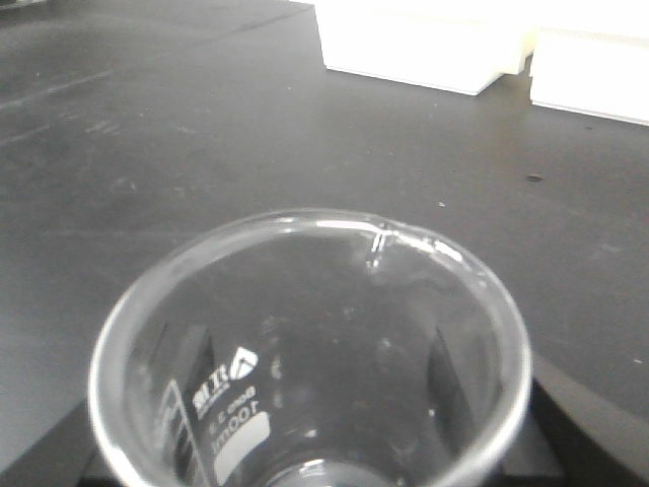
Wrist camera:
### what is the distance from camera to the point at (163, 48) minus the distance to the point at (61, 206)
0.267 meters

### what is the distance from camera to the point at (232, 398) minus the distance to the point at (493, 448)
0.042 meters

### what is the distance from camera to the point at (490, 50) minus the distance to the point at (522, 343)
0.215 meters

### Camera-to-point at (585, 394) range?
0.081 meters

### Estimate the true distance between the point at (585, 394) and the point at (232, 398).
0.068 meters

### Distance of the point at (61, 206) relative to the point at (522, 343)?
0.247 meters

